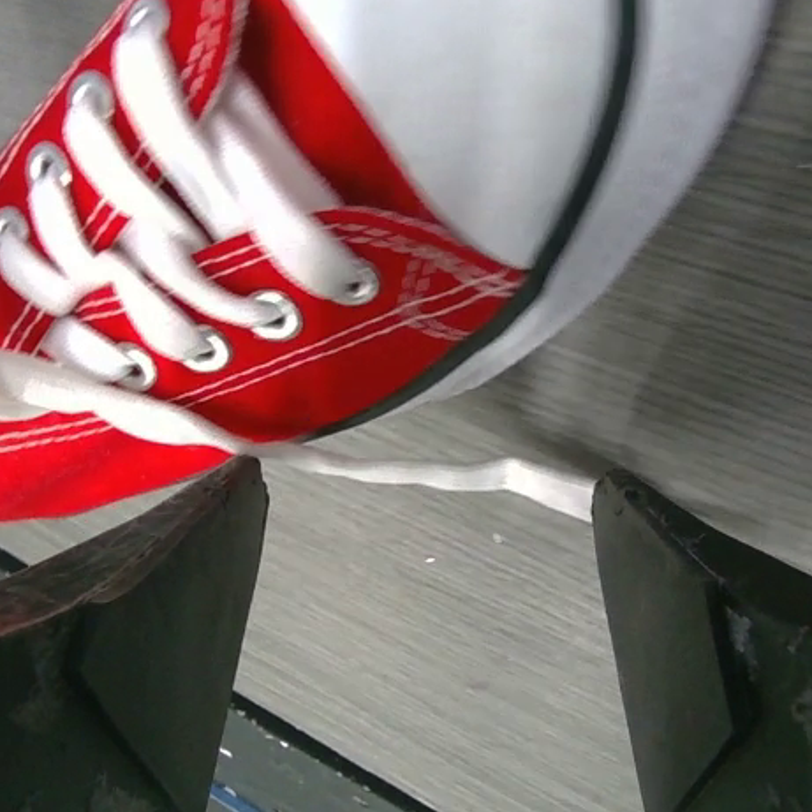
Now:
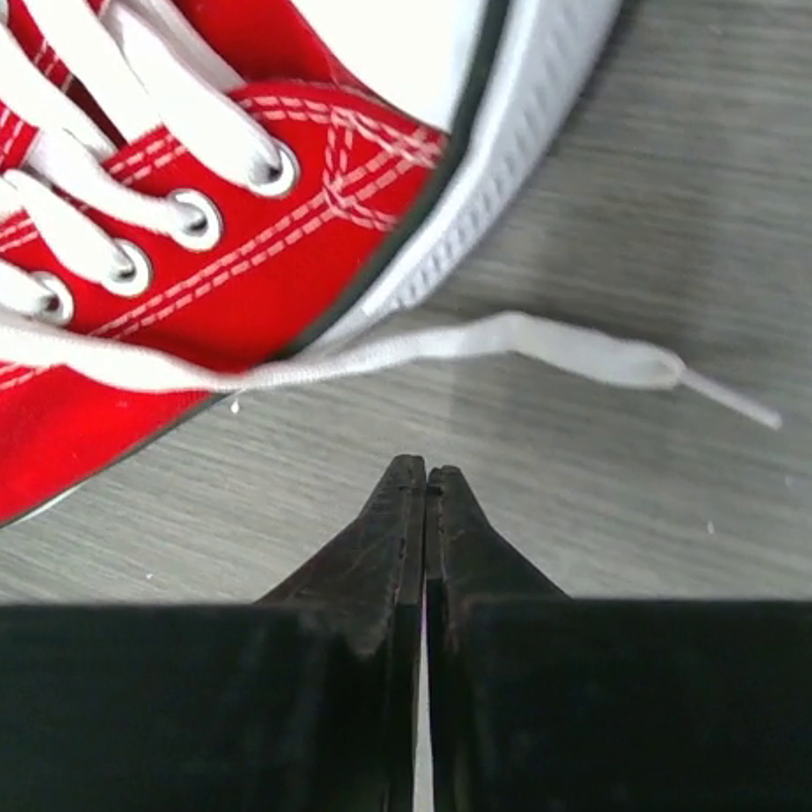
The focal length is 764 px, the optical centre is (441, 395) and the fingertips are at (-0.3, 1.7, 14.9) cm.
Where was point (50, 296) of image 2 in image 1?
[132, 365]
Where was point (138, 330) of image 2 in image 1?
[213, 399]
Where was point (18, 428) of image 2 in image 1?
[93, 463]
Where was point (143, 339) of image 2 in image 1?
[215, 406]
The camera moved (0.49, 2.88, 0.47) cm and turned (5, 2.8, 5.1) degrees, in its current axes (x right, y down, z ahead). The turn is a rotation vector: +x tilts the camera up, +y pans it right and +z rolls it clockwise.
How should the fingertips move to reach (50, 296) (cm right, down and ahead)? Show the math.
In image 1: (132, 365)
Lens distortion: small
With the camera's turn undone = (132, 365) rotated by (-5, -2.8, -5.1) degrees = (89, 462)
Disparity in y = 462 − 296 = 166 px
Pixels from centre = 462 − 395 = 67 px
Depth = (focal length × move down − pixels from centre × move ahead) ÷ disparity = (764 × 2.88 − 67 × 0.47) ÷ 166 = (2200.32 − 31.49) ÷ 166 = 2168.83 ÷ 166 = 13.1 cm
Right of the camera = (x − centre x) × depth ÷ focal length = (50 − 441) × 13.1 ÷ 764 = -6.7 cm
Down from the camera = (y − centre y) × depth ÷ focal length = (296 − 395) × 13.1 ÷ 764 = -1.7 cm
Offset = (right, down, depth) − fingertips = (-6.7, -1.7, 13.1) − (-0.3, 1.7, 14.9) = (-6.4, -3.4, -1.8) cm
Between the fingers? no
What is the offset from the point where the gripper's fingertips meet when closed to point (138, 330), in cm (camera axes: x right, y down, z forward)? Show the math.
In image 1: (213, 399)
Lens distortion: small
With the camera's turn undone = (213, 399) rotated by (-5, -2.8, -5.1) degrees = (175, 489)
Disparity in y = 489 − 330 = 159 px
Pixels from centre = 489 − 395 = 94 px
Depth = (focal length × move down − pixels from centre × move ahead) ÷ disparity = (764 × 2.88 − 94 × 0.47) ÷ 159 = (2200.32 − 44.18) ÷ 159 = 2156.14 ÷ 159 = 13.6 cm
Right of the camera = (x − centre x) × depth ÷ focal length = (138 − 441) × 13.6 ÷ 764 = -5.4 cm
Down from the camera = (y − centre y) × depth ÷ focal length = (330 − 395) × 13.6 ÷ 764 = -1.2 cm
Offset = (right, down, depth) − fingertips = (-5.4, -1.2, 13.6) − (-0.3, 1.7, 14.9) = (-5.1, -2.9, -1.3) cm
Between the fingers? no
